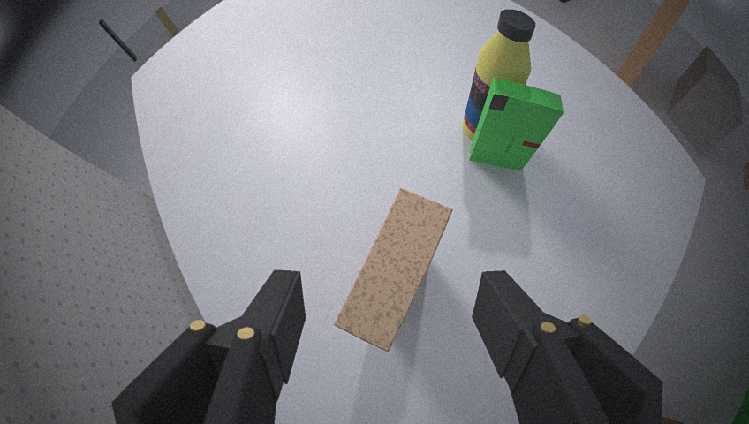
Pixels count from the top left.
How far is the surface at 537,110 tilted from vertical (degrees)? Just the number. 0
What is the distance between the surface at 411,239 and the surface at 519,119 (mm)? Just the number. 168
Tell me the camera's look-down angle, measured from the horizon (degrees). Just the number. 71
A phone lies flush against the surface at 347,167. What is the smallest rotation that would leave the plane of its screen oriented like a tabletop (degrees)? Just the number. 0
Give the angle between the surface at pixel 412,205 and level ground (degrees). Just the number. 0
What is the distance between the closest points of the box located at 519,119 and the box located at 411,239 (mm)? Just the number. 119
